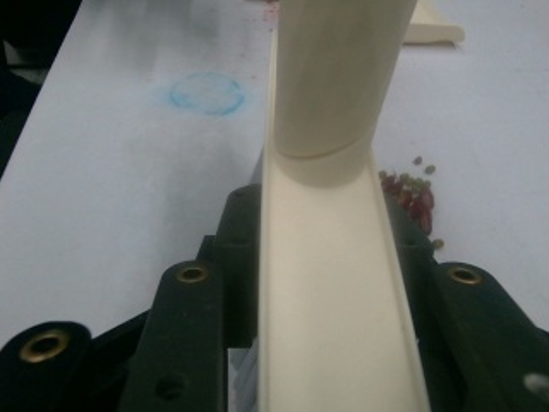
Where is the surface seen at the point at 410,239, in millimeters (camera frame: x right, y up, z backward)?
(31, -8, -85)

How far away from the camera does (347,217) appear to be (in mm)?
86

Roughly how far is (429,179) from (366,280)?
152mm

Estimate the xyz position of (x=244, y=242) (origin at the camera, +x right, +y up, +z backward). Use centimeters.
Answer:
(-0.7, -0.8, -8.3)

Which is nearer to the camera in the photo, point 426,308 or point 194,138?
point 426,308

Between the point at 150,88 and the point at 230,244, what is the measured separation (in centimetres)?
19.6

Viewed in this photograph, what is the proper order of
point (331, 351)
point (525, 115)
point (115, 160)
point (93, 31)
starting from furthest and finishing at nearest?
point (93, 31) > point (525, 115) > point (115, 160) > point (331, 351)

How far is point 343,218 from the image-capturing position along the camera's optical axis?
0.09 m

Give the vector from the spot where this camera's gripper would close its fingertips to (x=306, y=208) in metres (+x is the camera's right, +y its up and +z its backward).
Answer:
(-0.002, 0.006, 0.025)

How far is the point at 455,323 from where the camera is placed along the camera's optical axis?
60mm

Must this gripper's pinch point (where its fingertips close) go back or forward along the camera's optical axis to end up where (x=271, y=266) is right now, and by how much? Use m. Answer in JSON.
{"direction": "back", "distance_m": 0.034}

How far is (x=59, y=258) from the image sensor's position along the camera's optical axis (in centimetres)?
16.4

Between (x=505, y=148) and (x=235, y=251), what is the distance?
217mm

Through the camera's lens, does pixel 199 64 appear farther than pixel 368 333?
Yes

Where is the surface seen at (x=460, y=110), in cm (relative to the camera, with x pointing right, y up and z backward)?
(12.6, 6.5, -25.1)

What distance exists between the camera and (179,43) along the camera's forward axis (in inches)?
11.00

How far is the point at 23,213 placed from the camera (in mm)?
177

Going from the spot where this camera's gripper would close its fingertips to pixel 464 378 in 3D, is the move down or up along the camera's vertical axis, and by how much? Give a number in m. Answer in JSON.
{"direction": "down", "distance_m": 0.020}

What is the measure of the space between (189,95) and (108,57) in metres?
0.07

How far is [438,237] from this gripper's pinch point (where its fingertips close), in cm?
10.1

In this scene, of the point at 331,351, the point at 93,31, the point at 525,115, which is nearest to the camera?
the point at 331,351

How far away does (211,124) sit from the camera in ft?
0.74

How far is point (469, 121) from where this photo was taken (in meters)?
0.24

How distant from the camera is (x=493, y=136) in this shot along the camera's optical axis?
0.773 ft

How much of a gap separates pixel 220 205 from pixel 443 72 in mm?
205

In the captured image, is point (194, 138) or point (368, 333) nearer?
point (368, 333)

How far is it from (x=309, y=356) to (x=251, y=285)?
0.064ft
